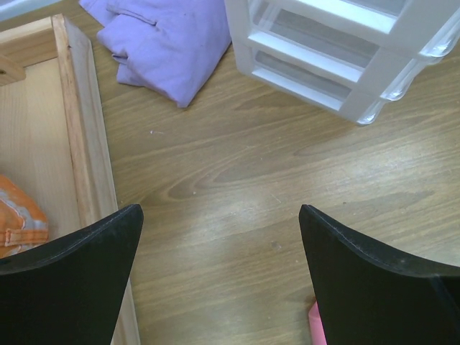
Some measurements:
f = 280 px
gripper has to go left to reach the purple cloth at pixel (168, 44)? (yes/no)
Yes

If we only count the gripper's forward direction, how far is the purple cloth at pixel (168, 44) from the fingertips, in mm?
About 235 mm

